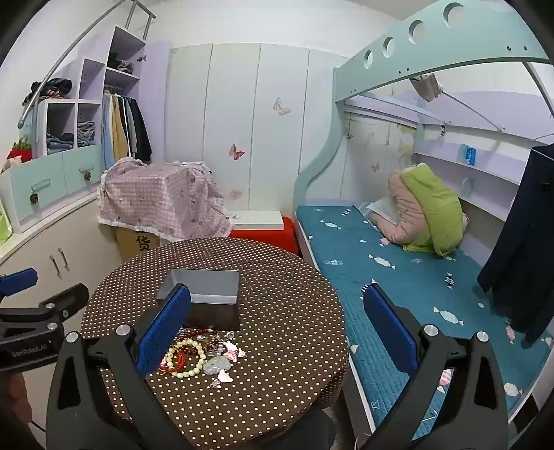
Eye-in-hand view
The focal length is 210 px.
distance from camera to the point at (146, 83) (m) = 1.21
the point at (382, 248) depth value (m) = 1.22
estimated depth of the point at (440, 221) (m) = 1.02
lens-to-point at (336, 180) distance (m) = 1.78
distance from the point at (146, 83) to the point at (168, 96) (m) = 0.24
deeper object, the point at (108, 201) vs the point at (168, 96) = point at (168, 96)
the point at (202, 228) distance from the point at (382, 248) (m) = 1.22
